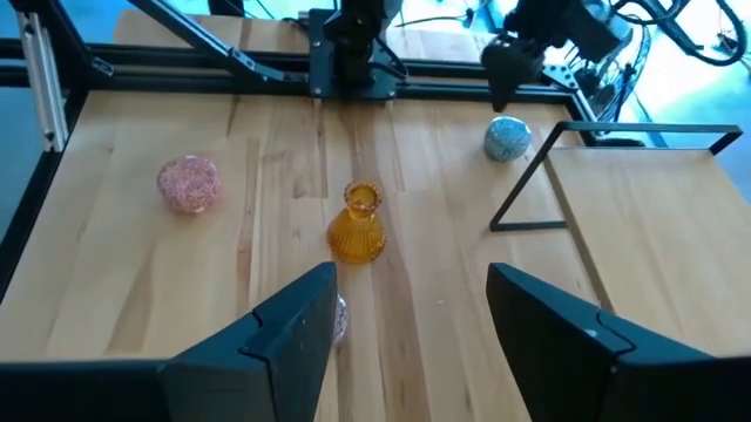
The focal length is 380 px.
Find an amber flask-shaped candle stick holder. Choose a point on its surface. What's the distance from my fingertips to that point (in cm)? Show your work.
Where the fingertips would meet: pixel (419, 275), depth ≈ 10.9 cm
Amber flask-shaped candle stick holder: pixel (356, 236), depth ≈ 41.9 cm
Ahead = object depth − fingertip depth = 41.9 − 10.9 = 31.0 cm
Right of the fingertips ≈ -4.0 cm
Down from the fingertips ≈ 0.9 cm
Distance = √(ahead² + right² + down²) = √(31.0² + (-4.0)² + 0.9²) = 31.3 cm
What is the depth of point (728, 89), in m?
2.224
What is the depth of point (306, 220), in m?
0.455
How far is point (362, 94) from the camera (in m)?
0.552
